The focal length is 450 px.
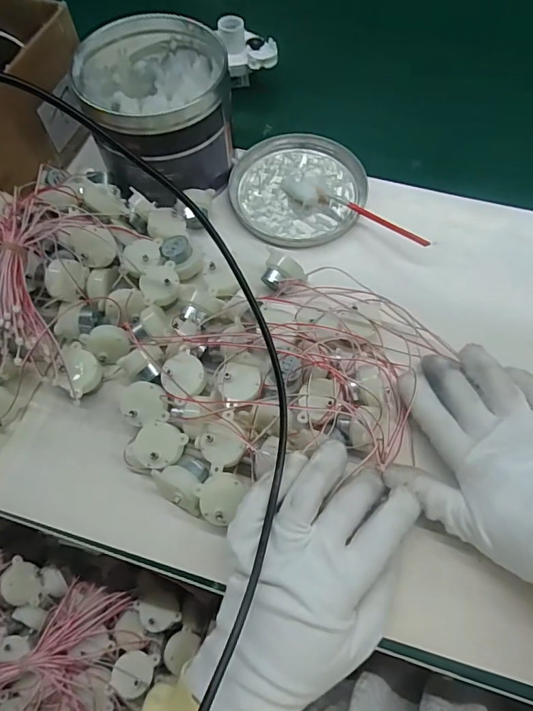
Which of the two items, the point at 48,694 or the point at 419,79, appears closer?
the point at 48,694

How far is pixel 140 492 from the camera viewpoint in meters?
0.332

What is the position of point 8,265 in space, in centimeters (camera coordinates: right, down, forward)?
(-18.2, -6.4, 32.3)

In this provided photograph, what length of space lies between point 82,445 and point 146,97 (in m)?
0.338

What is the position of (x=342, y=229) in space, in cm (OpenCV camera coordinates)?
(7.0, -11.7, 42.3)

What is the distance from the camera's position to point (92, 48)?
382mm

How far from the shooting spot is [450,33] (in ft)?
2.030

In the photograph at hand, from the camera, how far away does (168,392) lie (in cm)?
33.2

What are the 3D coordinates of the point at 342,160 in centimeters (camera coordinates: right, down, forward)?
(7.5, -19.3, 44.8)

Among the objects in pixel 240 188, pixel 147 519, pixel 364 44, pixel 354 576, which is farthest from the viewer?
pixel 364 44

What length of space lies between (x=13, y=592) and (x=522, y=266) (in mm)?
518

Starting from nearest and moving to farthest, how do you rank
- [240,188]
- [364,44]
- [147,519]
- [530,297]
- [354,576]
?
1. [354,576]
2. [147,519]
3. [530,297]
4. [240,188]
5. [364,44]

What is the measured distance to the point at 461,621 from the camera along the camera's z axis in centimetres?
29.0

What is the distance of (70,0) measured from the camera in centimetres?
101.2

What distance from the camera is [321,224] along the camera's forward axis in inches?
16.78

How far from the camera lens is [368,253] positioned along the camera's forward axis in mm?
418

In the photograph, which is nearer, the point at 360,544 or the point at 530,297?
the point at 360,544

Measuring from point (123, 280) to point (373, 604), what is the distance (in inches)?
11.64

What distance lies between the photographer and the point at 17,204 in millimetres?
353

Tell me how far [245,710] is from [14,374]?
27.1 cm

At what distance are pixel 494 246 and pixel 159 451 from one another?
0.341 meters

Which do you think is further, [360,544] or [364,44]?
[364,44]

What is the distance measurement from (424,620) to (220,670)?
13.6 cm
